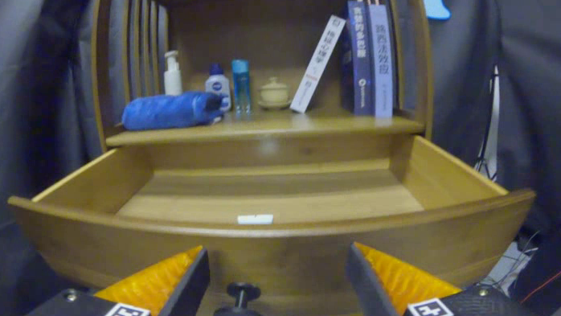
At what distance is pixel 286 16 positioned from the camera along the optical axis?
617 mm

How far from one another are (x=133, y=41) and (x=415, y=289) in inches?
24.85

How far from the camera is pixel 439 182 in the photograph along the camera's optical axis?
0.308m

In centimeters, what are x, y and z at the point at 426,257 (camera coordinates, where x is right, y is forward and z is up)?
(10.3, 15.4, -8.2)

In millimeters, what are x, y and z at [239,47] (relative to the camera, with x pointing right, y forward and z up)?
(-109, 646, 339)

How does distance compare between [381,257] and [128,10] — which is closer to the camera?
[381,257]

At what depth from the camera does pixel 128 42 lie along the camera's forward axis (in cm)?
42.6

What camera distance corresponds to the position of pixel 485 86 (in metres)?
0.712

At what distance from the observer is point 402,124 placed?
1.286 ft

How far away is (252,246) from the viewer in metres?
0.145

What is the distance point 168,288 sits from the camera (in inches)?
3.68

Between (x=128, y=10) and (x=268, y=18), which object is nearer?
(x=128, y=10)

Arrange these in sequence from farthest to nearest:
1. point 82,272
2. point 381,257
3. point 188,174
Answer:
point 188,174, point 82,272, point 381,257

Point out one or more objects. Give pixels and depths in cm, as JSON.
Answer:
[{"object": "shelf", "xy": [273, 129], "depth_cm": 39.5}]

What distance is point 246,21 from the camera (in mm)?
620

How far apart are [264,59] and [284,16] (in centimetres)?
15.4

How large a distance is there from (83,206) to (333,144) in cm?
43.5

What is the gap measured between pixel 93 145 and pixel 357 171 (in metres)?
0.768
